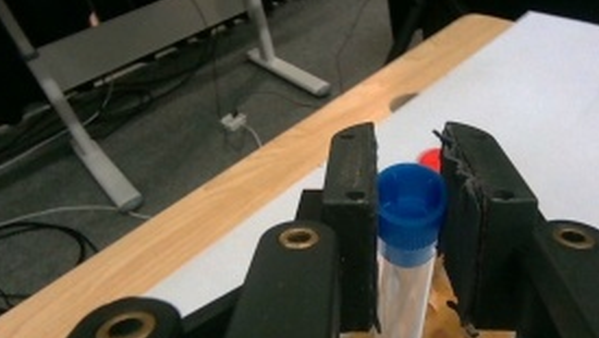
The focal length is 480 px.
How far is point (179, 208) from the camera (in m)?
0.461
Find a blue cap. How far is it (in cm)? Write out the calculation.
Position in the image: (410, 184)
Edge pixels: (411, 164), (411, 264)
Size in the image = 264 - 164 = 100 px
True size ~ 2.1 cm
Depth = focal length * true size / size in the image = 480 * 2.1 / 100 = 10.1 cm
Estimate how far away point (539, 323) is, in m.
0.070
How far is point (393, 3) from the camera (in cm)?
160.7
